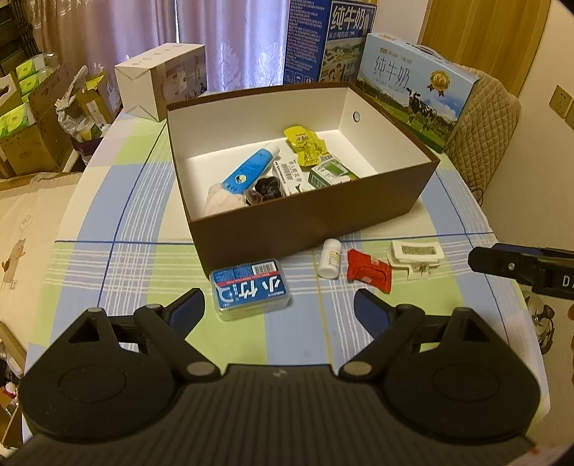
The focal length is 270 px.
Prompt: gripper aperture needed for the red packet near column 367, row 269 (inches)? Number only.
Response: 1.3

Prompt: Which one is closer up, the yellow packet near column 309, row 148 or the red packet near column 367, row 269?
Response: red packet

Prompt: How far is the brown box near column 214, row 131 from where the picture was taken (inches)? Number only.
Response: 16.1

Prompt: What is the true 3D distance from the brown box near column 214, row 131 to the red packet near column 367, row 269 (inches)? Number only.
Response: 12.4

